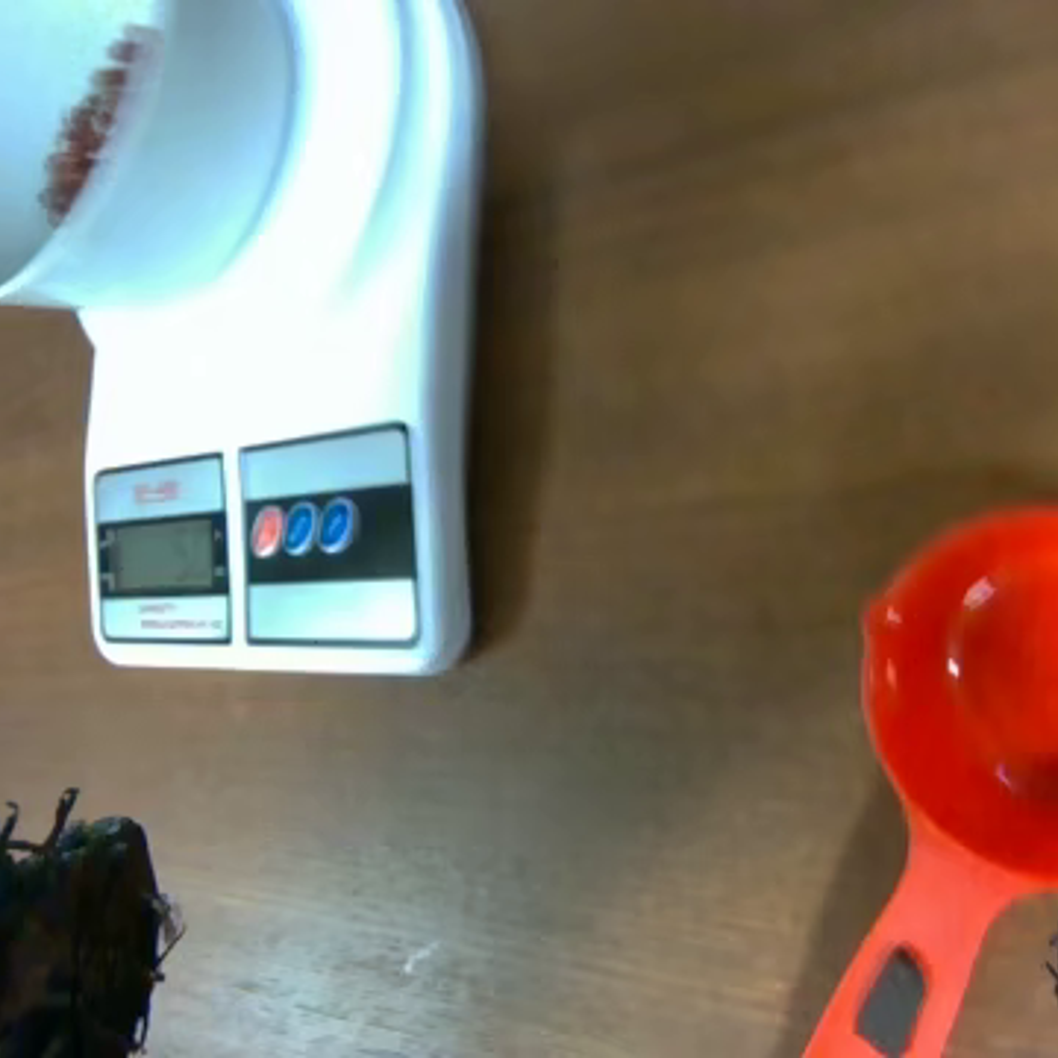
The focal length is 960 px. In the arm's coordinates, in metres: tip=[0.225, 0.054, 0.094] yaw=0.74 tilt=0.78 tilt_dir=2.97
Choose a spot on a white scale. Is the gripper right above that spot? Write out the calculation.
White scale: pixel (277, 383)
Going straight down, the gripper lands at: (911, 785)
Offset right in the image ~ -0.163 m
Offset up in the image ~ 0.100 m
Image right, in the arm's axes = (cos(yaw), sin(yaw)) = (cos(0.74), sin(0.74)) = (0.738, 0.674)
Image up, in the arm's axes = (-sin(yaw), cos(yaw)) = (-0.674, 0.738)
Move = offset right * image right + offset up * image up = -0.163 * (0.738, 0.674) + 0.100 * (-0.674, 0.738) = (-0.188, -0.036) m
New position = tip + move = (0.225, 0.054) + (-0.188, -0.036) = (0.037, 0.018) m
Distance to move = sqrt((-0.188)**2 + (-0.036)**2) = 0.191 m
Lined up (within 0.02 m)? 0.191 >= 0.02, so no
